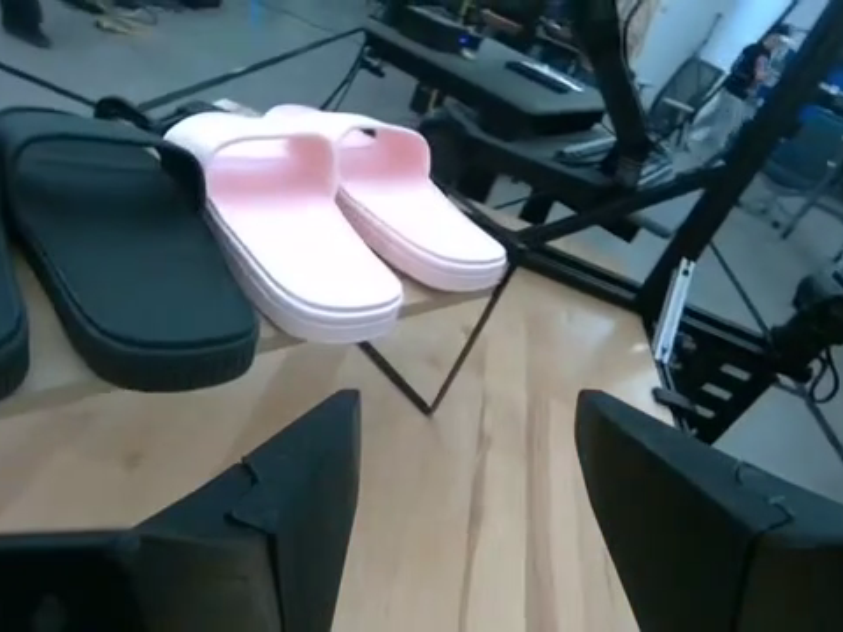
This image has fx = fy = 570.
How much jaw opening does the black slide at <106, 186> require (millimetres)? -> Looks like 91 mm.
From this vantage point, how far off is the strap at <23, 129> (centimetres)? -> Looks like 28.4 cm.
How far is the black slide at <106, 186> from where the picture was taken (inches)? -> It's roughly 11.7 in from the lens.
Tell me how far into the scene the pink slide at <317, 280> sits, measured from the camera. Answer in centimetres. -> That's 30.7 cm.
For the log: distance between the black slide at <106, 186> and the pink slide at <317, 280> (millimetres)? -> My estimate is 121 mm.
